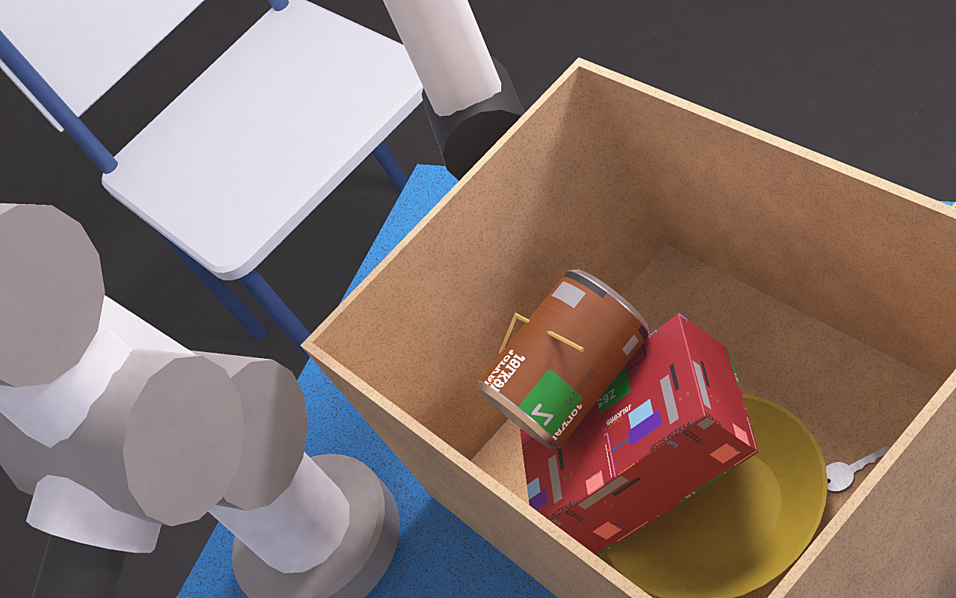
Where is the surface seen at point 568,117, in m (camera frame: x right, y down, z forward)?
(0.069, -0.137, 1.047)

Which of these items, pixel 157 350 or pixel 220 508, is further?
pixel 220 508

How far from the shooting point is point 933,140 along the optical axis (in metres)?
2.125

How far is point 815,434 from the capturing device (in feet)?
3.332

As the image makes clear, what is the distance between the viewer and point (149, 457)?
840 millimetres

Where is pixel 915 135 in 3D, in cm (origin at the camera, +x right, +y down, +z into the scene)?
(67.8, -25.3, 214.5)

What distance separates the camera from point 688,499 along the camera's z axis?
1.022 metres

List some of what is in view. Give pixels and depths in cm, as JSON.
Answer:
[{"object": "box", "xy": [644, 440], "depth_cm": 93.3}, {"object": "can", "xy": [558, 371], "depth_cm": 94.3}]

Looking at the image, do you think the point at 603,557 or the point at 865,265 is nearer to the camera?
the point at 865,265

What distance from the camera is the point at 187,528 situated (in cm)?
227.5

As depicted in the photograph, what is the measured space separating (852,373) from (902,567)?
0.262 meters

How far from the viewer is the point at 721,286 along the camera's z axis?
1134 mm

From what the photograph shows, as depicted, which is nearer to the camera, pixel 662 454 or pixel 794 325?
pixel 662 454

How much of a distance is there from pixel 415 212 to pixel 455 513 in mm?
359

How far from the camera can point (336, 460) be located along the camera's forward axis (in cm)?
114.8

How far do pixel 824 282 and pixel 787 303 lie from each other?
84 mm

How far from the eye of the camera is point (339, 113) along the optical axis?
2.003 metres

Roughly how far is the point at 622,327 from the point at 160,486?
326 mm
